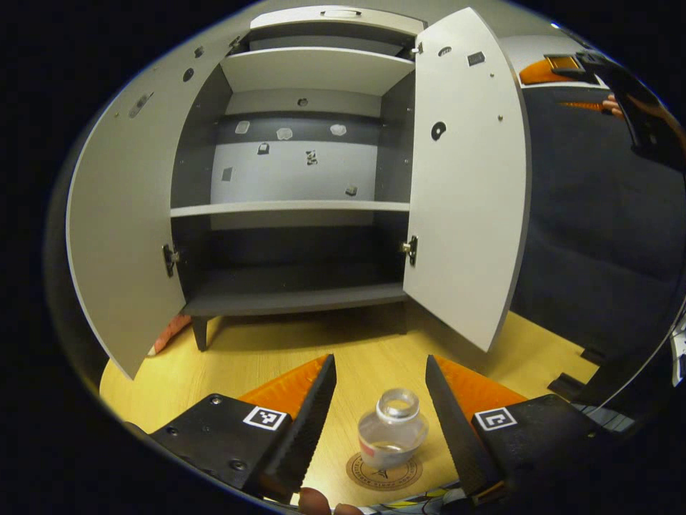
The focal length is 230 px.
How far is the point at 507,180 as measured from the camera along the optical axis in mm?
188

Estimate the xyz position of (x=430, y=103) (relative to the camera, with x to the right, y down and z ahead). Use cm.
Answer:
(14.0, -31.8, 30.0)

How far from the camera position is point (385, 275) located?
1.656 ft

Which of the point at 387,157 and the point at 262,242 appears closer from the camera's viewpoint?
the point at 387,157

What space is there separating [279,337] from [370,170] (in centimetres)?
55.0

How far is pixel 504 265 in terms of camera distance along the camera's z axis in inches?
8.04

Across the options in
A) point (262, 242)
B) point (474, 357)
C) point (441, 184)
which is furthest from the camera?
point (262, 242)

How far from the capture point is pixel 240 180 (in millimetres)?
554

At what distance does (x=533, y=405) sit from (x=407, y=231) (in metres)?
0.392

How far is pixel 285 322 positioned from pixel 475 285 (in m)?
0.426

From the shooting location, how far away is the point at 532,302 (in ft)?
2.484

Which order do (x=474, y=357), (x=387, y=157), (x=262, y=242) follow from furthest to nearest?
(x=262, y=242), (x=387, y=157), (x=474, y=357)

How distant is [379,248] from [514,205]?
15.67 inches

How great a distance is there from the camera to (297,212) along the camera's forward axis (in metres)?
0.580

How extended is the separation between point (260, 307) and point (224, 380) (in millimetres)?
178

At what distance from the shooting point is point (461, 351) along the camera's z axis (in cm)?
38.3

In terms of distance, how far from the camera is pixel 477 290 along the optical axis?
0.243 meters

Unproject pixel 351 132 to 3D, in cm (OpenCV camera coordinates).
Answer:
(1.0, -40.5, 56.8)

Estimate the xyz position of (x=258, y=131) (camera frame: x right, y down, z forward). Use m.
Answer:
(-0.253, -0.388, 0.517)

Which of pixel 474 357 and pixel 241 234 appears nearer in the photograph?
pixel 474 357

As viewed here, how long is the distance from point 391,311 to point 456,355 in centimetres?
21.6

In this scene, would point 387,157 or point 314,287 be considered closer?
point 314,287

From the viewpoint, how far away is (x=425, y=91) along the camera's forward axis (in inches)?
12.03
